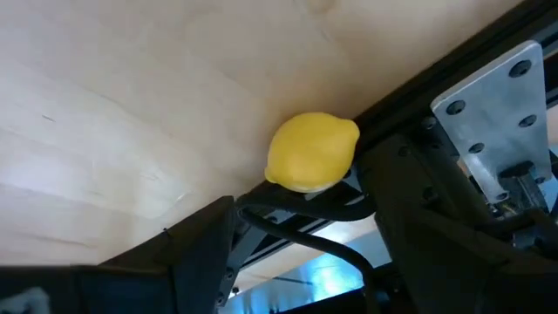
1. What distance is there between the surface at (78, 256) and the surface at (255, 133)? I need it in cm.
approximately 22.9 centimetres
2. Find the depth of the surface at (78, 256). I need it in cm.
approximately 27.2 centimetres
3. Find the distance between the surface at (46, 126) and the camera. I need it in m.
approximately 0.149 metres
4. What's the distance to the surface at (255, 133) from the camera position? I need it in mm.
approximately 188 millimetres
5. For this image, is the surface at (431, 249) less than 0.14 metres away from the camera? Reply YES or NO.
YES
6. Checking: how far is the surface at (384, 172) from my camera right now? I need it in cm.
approximately 14.6 centimetres
